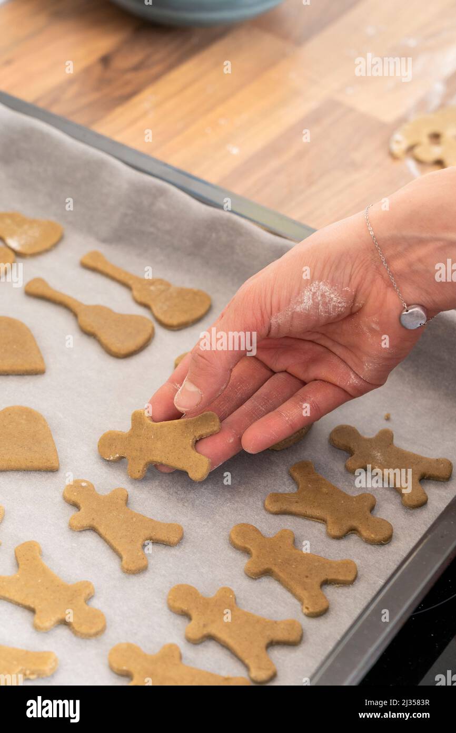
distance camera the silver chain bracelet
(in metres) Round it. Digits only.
0.61
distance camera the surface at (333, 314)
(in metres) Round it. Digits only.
0.61
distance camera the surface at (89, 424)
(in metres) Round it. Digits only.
0.63
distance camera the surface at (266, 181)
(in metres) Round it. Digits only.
0.79
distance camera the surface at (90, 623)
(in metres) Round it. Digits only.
0.55
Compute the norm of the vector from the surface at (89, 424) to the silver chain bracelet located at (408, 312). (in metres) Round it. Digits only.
0.17
